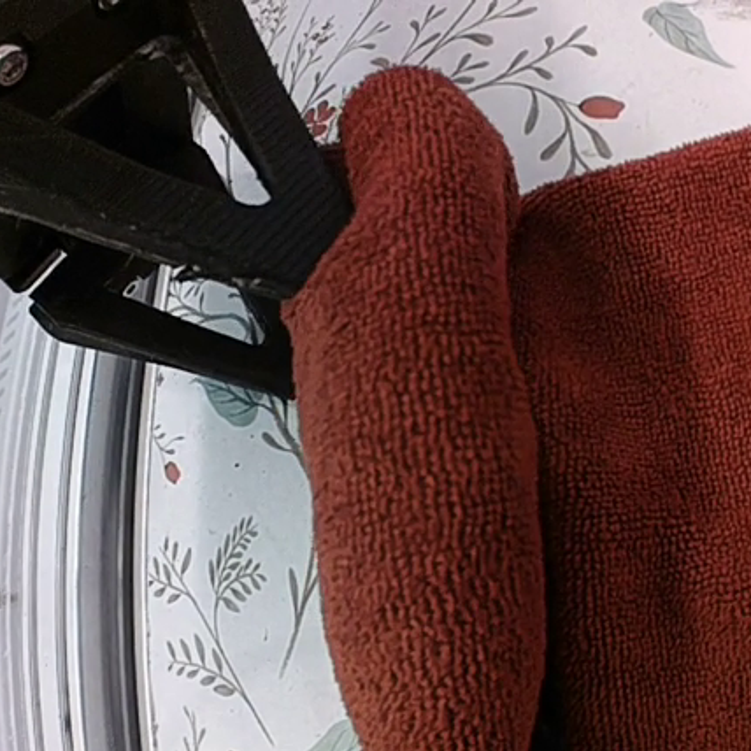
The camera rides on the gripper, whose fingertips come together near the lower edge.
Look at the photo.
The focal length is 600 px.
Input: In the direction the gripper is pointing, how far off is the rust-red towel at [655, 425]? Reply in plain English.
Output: The approach-axis offset between the TCP and the rust-red towel at [655, 425] is 1.0 in.
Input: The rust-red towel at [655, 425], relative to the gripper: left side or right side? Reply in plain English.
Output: In the photo, the rust-red towel at [655, 425] is found to the right of the gripper.
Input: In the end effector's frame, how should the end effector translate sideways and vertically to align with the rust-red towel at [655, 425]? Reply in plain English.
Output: In the gripper's frame, pointing the fingers straight at the rust-red towel at [655, 425] calls for a shift of 1.3 in right and 1.8 in up.
